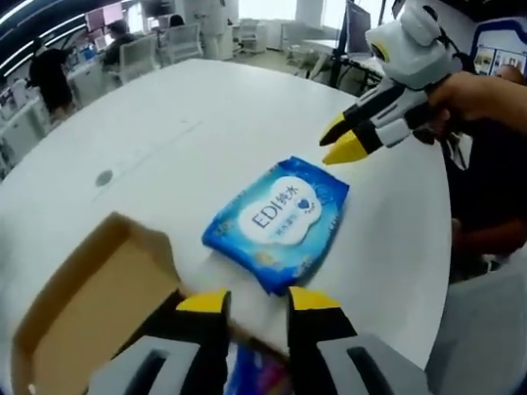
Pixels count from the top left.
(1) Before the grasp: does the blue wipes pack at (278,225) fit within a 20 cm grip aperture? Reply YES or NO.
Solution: YES.
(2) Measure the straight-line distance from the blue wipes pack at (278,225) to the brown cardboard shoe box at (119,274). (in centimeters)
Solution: 19.8
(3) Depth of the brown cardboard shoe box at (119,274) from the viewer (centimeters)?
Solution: 19.3
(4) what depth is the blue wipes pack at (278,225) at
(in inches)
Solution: 8.8
